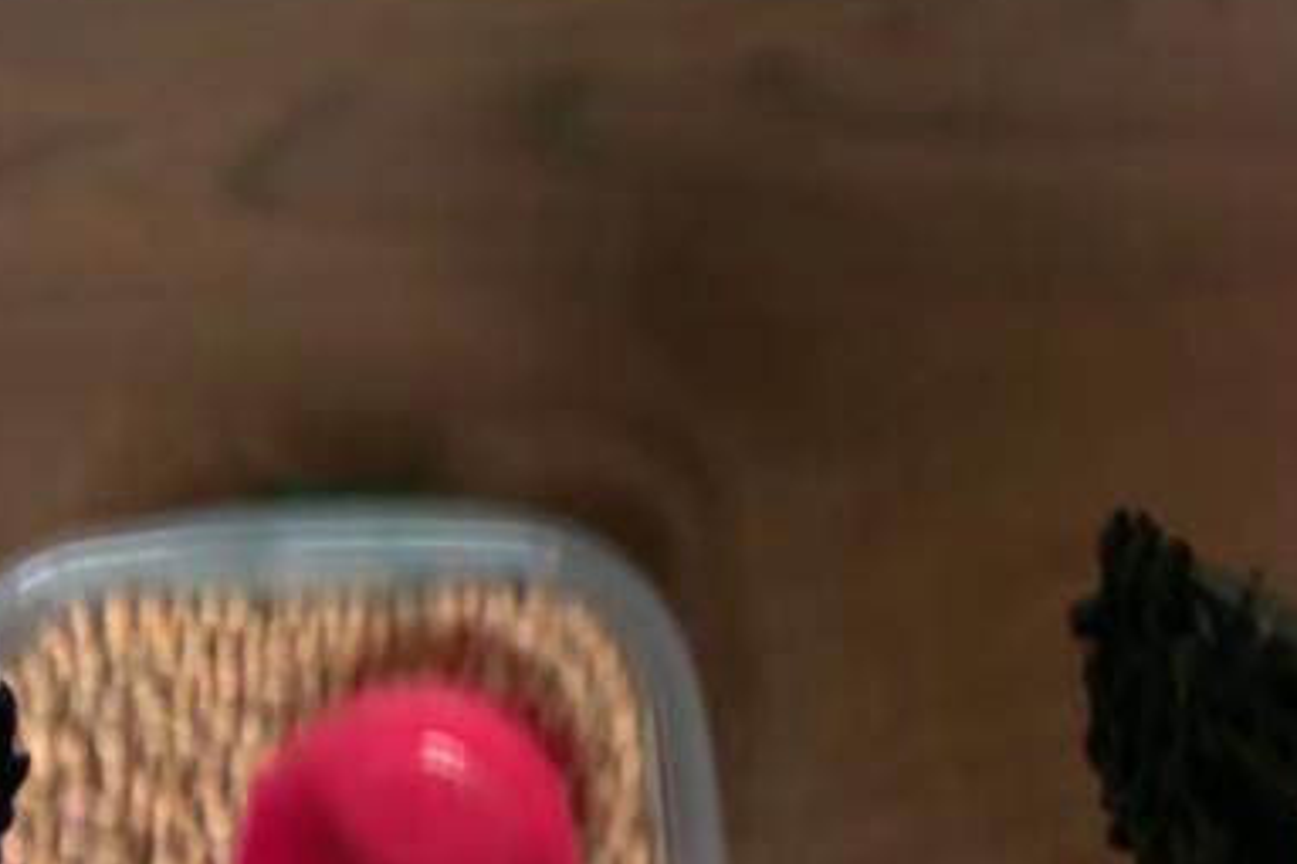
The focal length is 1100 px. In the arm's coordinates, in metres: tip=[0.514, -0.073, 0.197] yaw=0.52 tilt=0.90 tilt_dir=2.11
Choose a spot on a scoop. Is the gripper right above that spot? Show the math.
Scoop: pixel (408, 808)
Spot straight below the gripper: (524, 772)
Error right in the image ≈ -0.024 m
Error up in the image ≈ -0.006 m
Image right, in the arm's axes = (cos(yaw), sin(yaw)) = (cos(0.52), sin(0.52)) = (0.868, 0.497)
Image up, in the arm's axes = (-sin(yaw), cos(yaw)) = (-0.497, 0.868)
Move = error right × image right + error up × image up = -0.024 × (0.868, 0.497) + (-0.006) × (-0.497, 0.868) = (-0.018, -0.017) m
New position = tip + move = (0.514, -0.073) + (-0.018, -0.017) = (0.496, -0.090) m
Distance to move = √((-0.018)² + (-0.017)²) = 0.025 m
Lined up (within 0.02 m)? 0.025 ≥ 0.02, so no
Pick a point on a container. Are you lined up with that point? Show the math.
Container: pixel (272, 547)
Spot straight below the gripper: (524, 772)
Error right in the image ≈ -0.054 m
Error up in the image ≈ 0.043 m
Image right, in the arm's axes = (cos(yaw), sin(yaw)) = (cos(0.52), sin(0.52)) = (0.868, 0.497)
Image up, in the arm's axes = (-sin(yaw), cos(yaw)) = (-0.497, 0.868)
Move = error right × image right + error up × image up = -0.054 × (0.868, 0.497) + 0.043 × (-0.497, 0.868) = (-0.068, 0.010) m
New position = tip + move = (0.514, -0.073) + (-0.068, 0.010) = (0.446, -0.063) m
Distance to move = √((-0.068)² + 0.010²) = 0.069 m
Lined up (within 0.02 m)? 0.069 ≥ 0.02, so no
